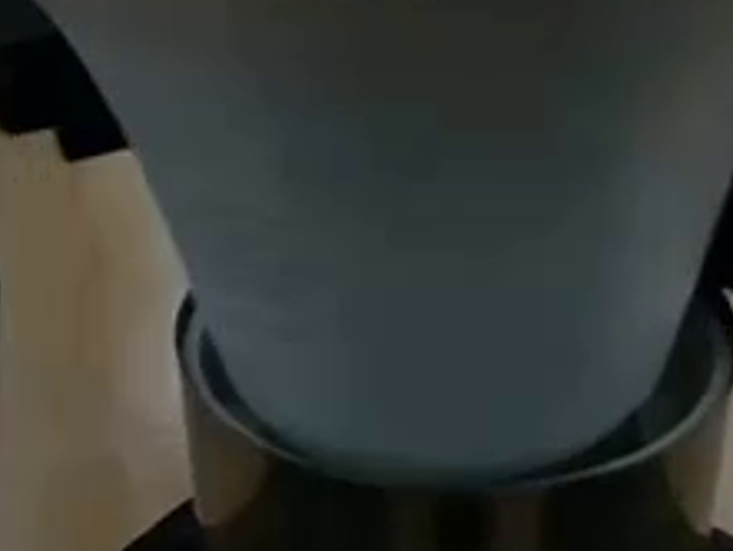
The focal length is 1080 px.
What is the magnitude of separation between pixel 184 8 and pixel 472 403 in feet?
0.09

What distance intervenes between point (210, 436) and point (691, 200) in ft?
0.11

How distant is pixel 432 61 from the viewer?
49 millimetres

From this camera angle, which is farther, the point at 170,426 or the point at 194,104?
the point at 170,426

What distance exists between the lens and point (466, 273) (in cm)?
5.8

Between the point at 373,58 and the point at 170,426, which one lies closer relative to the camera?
the point at 373,58

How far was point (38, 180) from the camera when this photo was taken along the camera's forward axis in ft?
1.04

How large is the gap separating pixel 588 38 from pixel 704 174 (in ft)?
0.05

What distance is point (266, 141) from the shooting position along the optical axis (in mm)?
54

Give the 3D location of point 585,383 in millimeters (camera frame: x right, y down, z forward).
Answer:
(13, 7, 65)

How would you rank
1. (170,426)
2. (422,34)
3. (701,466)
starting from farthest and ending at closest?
(170,426) > (701,466) > (422,34)

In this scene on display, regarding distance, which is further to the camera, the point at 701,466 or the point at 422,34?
the point at 701,466

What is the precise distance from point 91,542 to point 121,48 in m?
0.13

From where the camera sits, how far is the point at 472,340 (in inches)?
2.40

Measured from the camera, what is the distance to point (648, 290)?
63 millimetres

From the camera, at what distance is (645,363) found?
6.8 centimetres

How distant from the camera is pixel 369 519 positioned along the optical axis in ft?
0.22

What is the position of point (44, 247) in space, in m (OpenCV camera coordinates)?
(-0.082, -0.007, 0.273)

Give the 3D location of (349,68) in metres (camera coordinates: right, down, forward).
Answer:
(-0.001, -0.009, 0.049)

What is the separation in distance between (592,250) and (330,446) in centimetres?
2.1

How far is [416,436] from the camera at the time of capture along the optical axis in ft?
0.21

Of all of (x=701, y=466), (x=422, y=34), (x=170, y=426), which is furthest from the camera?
(x=170, y=426)

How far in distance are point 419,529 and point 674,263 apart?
2.2cm
